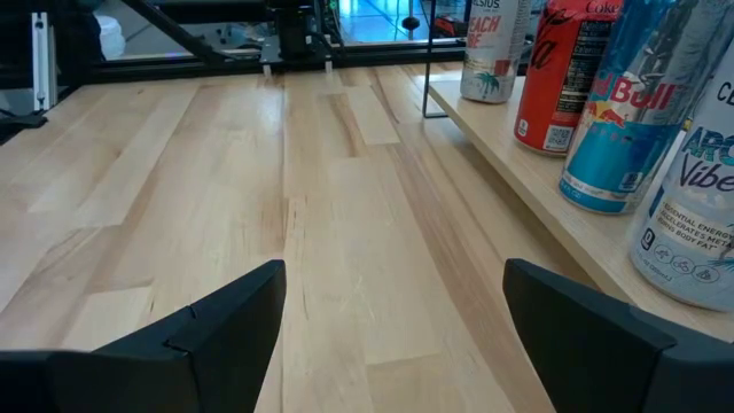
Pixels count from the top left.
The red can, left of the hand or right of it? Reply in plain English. Confirmed: right.
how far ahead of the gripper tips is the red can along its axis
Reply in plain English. The red can is 18.3 centimetres ahead.
